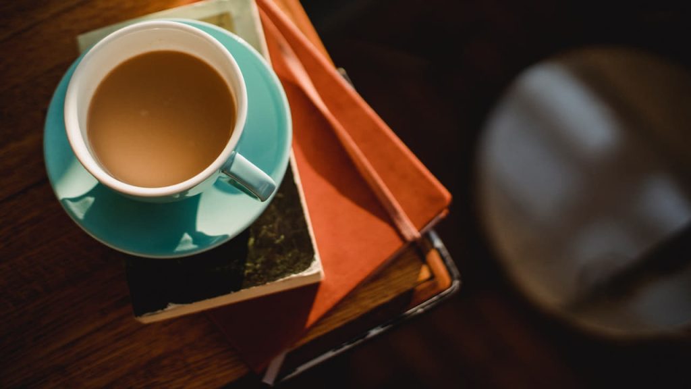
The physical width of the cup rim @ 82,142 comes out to 9.2 centimeters.
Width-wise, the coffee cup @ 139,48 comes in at 9.4 centimeters.
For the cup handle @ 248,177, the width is 1.4 centimeters.
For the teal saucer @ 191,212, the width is 13.2 centimeters.
